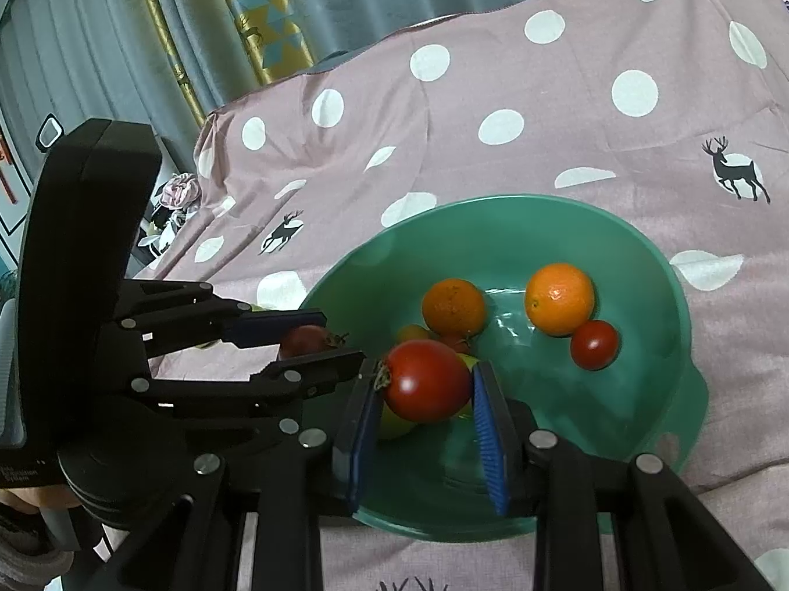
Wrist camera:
<question>The bigger tomato at (429, 383) — how wide is it in reality?</question>
<answer>About 25 mm, judging by the image.</answer>
<question>Which one is deeper in the image, the bigger tomato at (429, 383) or the green bowl?</question>
<answer>The more distant is the green bowl.</answer>
<question>depth of the bright red tomato at (595, 343)</question>
<answer>Somewhere near 188 mm.</answer>
